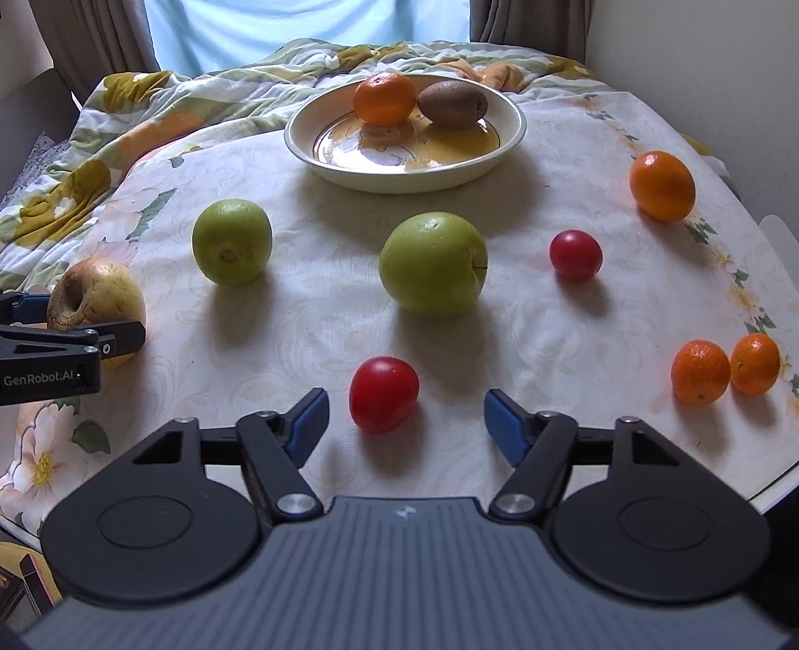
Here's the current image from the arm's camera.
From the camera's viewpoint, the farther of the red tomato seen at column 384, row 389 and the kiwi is the kiwi.
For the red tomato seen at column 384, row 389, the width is 0.03 meters.
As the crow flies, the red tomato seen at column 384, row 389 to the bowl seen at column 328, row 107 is 0.28 meters.
